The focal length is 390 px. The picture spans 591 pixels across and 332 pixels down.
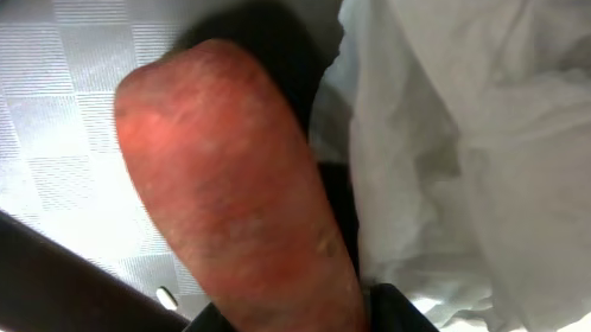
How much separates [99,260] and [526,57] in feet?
0.316

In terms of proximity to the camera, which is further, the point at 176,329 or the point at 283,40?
the point at 176,329

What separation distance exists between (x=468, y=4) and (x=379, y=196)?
0.038 metres

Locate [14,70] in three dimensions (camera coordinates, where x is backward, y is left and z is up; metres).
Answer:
(-0.071, 0.051, 0.017)

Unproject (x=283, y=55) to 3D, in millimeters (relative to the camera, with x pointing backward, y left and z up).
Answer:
(-73, 2, 21)

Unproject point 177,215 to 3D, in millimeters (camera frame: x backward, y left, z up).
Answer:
(-63, 19, -8)

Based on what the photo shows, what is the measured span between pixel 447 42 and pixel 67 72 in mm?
69

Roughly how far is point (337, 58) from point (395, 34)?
11mm

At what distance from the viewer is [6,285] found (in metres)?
0.078

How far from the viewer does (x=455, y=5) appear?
6.4cm

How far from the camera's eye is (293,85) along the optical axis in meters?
0.074

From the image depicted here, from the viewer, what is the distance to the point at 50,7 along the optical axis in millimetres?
67

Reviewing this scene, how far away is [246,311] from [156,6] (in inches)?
2.22

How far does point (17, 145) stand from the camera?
76 millimetres

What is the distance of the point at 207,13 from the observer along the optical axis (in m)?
0.070

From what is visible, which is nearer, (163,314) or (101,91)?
(101,91)

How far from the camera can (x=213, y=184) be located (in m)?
0.061

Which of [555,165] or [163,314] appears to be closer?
[555,165]

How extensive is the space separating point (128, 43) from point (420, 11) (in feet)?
0.171

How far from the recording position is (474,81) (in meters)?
0.068

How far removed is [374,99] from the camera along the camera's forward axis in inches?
2.80
